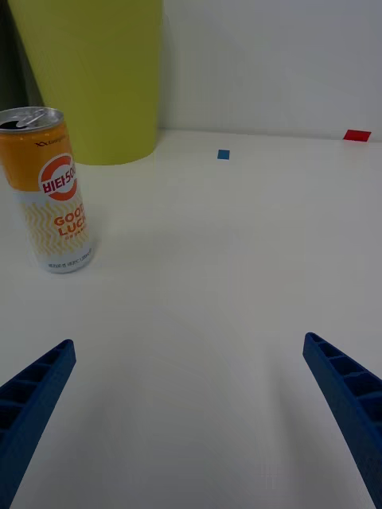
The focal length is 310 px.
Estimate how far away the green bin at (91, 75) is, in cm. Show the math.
Physical size ≈ 16.2 cm
Opposite edges: (37, 82), (157, 82)
Size in the image = 157 - 37 = 120 px
Depth = focal length * physical size / size in the image = 310 * 16.2 / 120 = 41.9 cm
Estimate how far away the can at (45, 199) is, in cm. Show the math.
Physical size ≈ 13.7 cm
Opposite edges: (25, 107), (61, 273)
Size in the image = sqrt((61 - 25)^2 + (273 - 107)^2) = 170 px
Depth = focal length * physical size / size in the image = 310 * 13.7 / 170 = 25.0 cm
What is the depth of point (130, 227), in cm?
34.6
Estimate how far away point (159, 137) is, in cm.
56.1
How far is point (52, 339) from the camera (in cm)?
23.3
